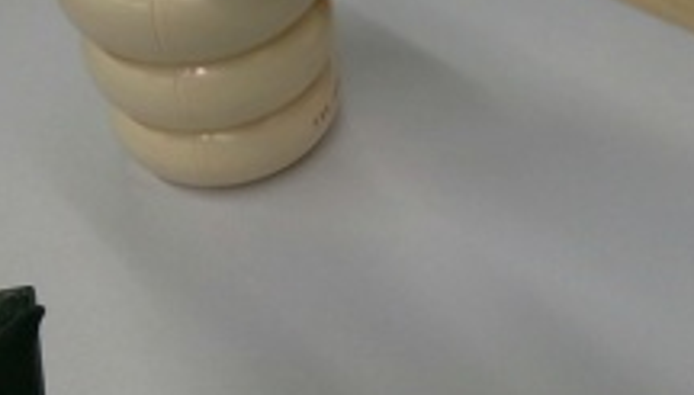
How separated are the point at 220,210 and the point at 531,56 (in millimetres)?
168

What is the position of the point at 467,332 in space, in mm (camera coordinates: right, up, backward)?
(43, -48, -248)

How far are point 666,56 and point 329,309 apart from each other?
0.675ft

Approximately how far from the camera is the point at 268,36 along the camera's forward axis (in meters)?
0.25

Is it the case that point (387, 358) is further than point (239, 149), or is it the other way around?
point (239, 149)

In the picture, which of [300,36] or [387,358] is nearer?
[387,358]

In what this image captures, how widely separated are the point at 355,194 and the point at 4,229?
0.15 meters

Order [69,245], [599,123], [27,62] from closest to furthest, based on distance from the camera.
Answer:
[69,245] < [599,123] < [27,62]

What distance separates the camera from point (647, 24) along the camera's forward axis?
1.165 feet

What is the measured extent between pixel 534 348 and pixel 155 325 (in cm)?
13.8

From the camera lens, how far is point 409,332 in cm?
24.9

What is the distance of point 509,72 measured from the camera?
1.111 ft

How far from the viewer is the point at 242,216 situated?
0.29 metres

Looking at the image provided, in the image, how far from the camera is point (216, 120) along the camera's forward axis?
268 mm

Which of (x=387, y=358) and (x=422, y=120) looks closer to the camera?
(x=387, y=358)

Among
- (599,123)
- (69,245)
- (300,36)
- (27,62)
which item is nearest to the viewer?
(300,36)

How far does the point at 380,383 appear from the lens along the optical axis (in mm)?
237

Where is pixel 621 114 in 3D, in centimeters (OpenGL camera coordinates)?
(12.0, 3.6, -31.6)

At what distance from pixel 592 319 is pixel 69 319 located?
0.638ft

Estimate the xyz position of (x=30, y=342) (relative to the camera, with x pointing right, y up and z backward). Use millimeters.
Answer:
(-36, -17, -77)

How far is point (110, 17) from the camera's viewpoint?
239mm

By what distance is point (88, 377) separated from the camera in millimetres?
244

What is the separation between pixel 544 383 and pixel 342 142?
137 mm
